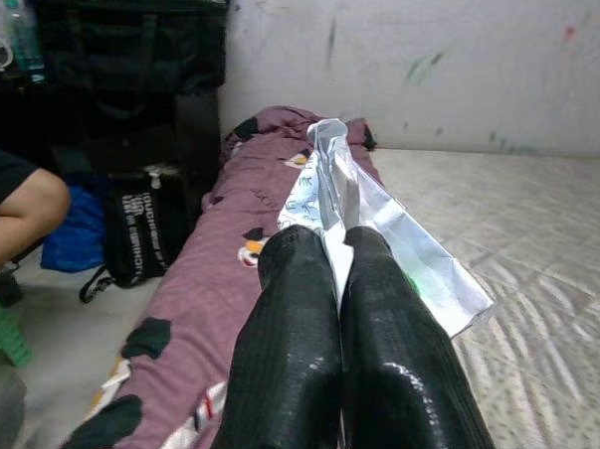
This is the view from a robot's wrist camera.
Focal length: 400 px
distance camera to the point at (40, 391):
948 millimetres
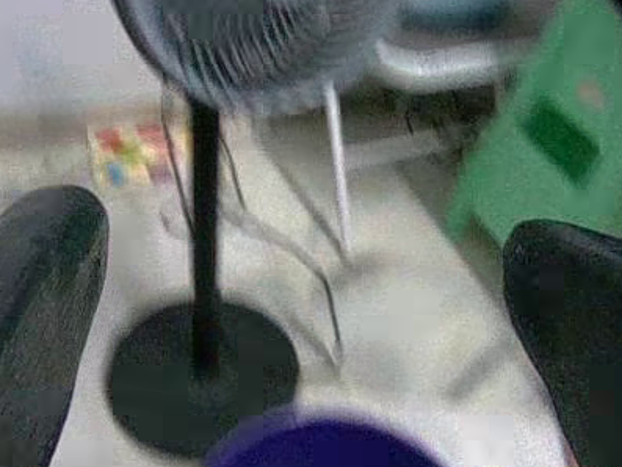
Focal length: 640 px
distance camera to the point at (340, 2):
516 millimetres
